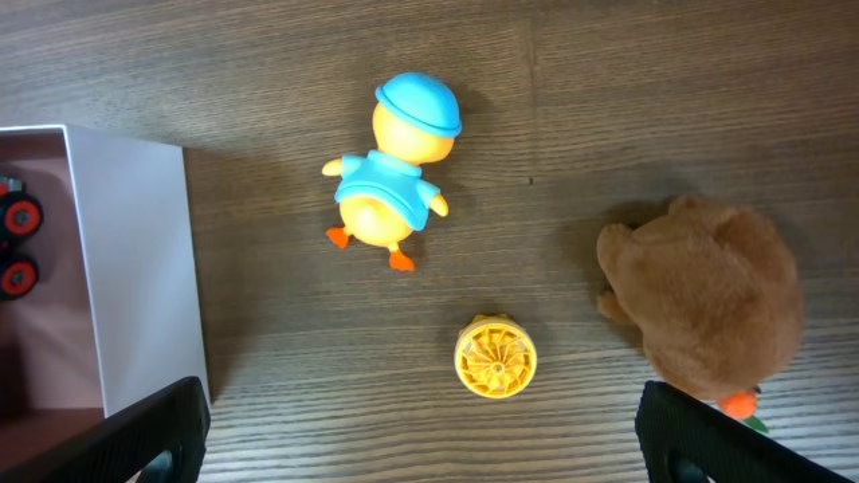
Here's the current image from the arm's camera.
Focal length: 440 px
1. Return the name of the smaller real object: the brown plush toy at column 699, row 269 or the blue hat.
The blue hat
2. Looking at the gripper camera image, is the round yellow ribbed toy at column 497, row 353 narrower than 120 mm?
Yes
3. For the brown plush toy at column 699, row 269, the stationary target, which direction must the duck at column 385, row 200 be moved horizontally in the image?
Right
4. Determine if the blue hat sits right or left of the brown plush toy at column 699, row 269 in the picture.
Left
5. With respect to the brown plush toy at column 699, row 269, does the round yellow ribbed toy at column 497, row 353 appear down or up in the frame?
Down
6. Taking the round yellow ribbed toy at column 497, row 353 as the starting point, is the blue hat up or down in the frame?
Up
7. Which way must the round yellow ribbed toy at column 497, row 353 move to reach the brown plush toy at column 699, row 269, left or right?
Right
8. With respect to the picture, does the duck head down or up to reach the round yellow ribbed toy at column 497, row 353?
Down
